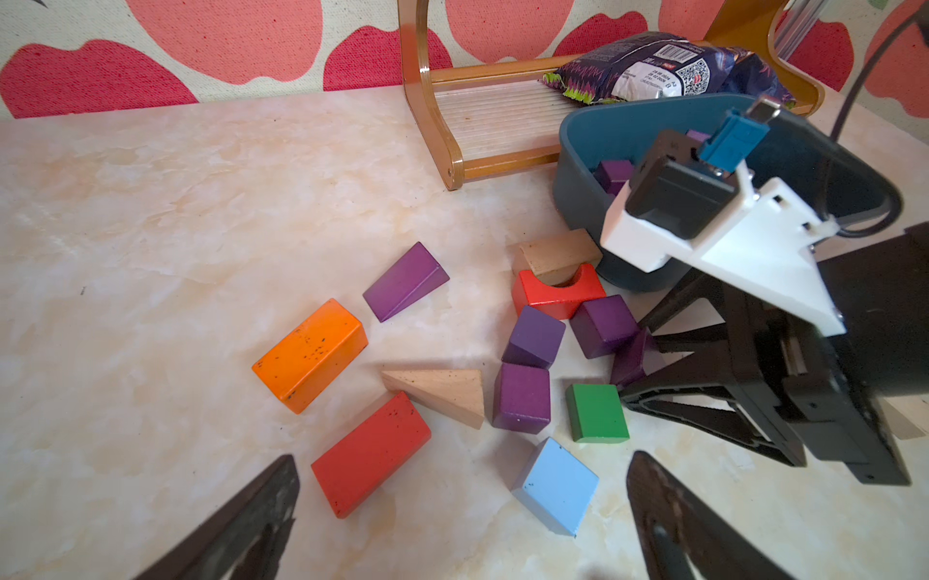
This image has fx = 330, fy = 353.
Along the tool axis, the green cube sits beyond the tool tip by 0.080 m.
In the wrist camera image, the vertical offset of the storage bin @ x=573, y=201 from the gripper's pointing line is 0.022 m up.
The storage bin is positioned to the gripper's right.
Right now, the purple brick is 0.153 m from the gripper tips.
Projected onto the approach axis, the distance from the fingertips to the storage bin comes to 0.210 m.
